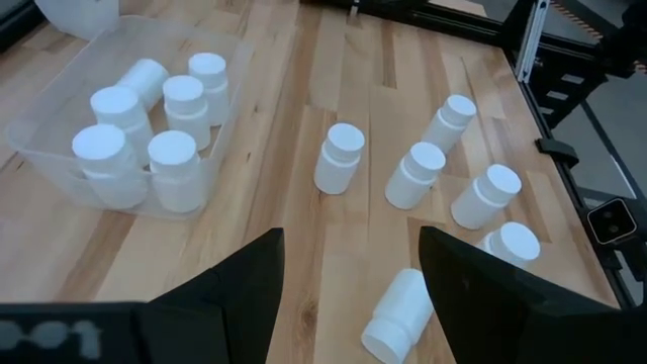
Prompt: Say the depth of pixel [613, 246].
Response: It's 36.2 cm away.

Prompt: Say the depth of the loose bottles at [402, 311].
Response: It's 25.2 cm away.

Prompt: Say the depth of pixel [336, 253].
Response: It's 31.3 cm away.

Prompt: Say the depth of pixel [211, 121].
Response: It's 36.4 cm away.

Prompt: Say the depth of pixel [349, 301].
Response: It's 28.7 cm away.

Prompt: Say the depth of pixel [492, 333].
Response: It's 6.7 cm away.

